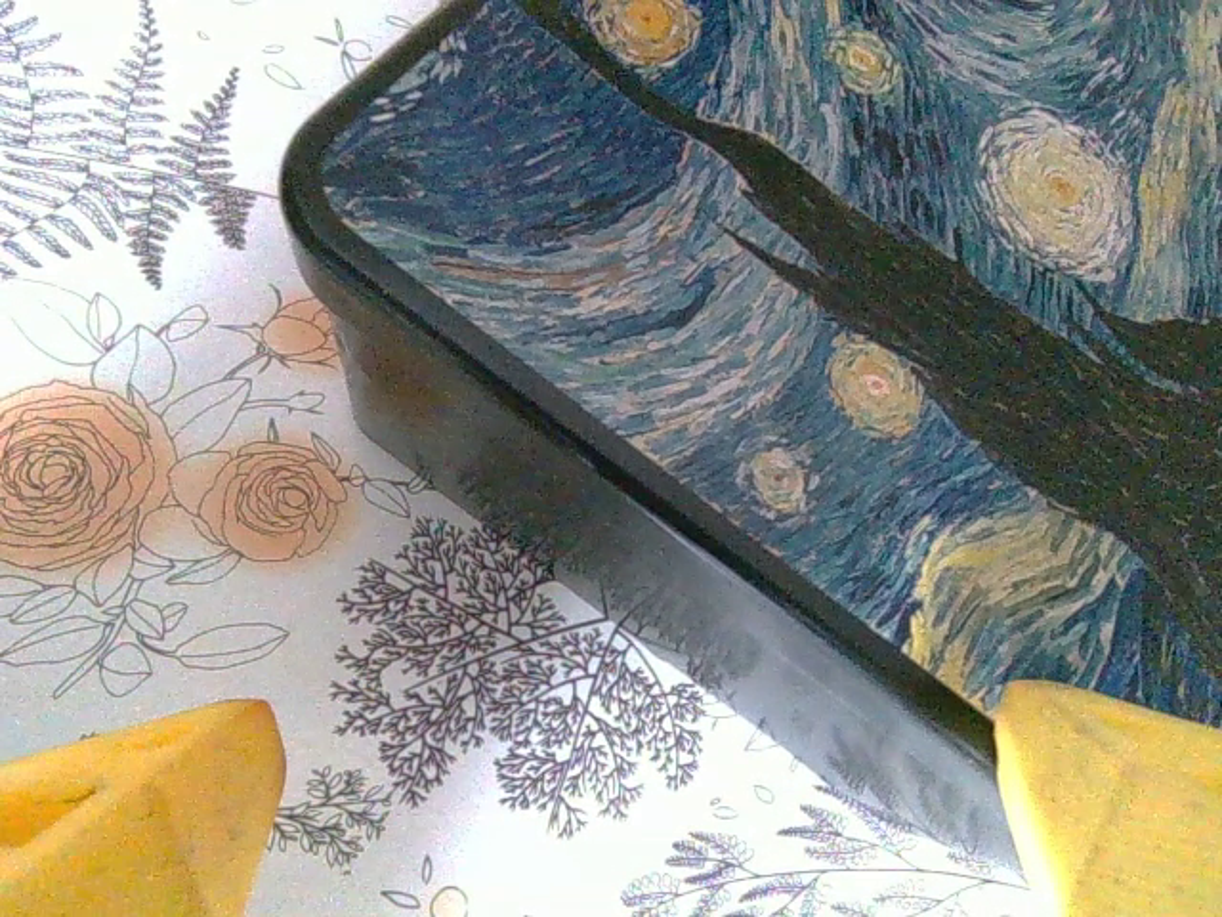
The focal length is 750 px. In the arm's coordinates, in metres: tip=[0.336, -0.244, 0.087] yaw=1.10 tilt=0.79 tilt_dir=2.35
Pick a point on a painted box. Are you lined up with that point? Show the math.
Painted box: at (900, 285)
Spot straight below the gripper: (529, 713)
Gap right in the picture ≈ 0.038 m
Gap up in the picture ≈ 0.061 m
Picture right, in the arm's axes = (cos(yaw), sin(yaw)) = (cos(1.10), sin(1.10)) = (0.454, 0.891)
Picture up, in the arm's axes = (-sin(yaw), cos(yaw)) = (-0.891, 0.454)
Move = gap right × picture right + gap up × picture up = 0.038 × (0.454, 0.891) + 0.061 × (-0.891, 0.454) = (-0.037, 0.062) m
Goal = tip + move = (0.336, -0.244) + (-0.037, 0.062) = (0.299, -0.182) m
Distance to move = √((-0.037)² + 0.062²) = 0.072 m
Lined up (within 0.02 m)? 0.072 ≥ 0.02, so no
